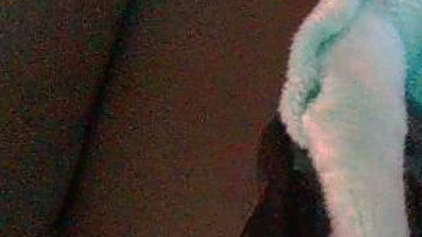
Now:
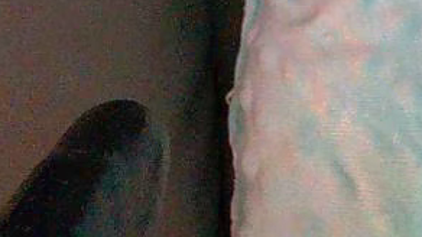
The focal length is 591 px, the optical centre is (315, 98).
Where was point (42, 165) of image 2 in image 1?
on the gripper
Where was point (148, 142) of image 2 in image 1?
on the gripper
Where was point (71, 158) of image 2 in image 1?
on the gripper
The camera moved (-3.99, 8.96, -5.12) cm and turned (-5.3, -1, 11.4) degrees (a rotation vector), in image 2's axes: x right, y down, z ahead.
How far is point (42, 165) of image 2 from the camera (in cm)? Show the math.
In image 1: it moves with the camera, so can't triangulate
Depth by eye ~ 8.1 cm
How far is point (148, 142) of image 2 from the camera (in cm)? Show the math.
In image 1: it moves with the camera, so can't triangulate
Depth by eye ~ 9.5 cm
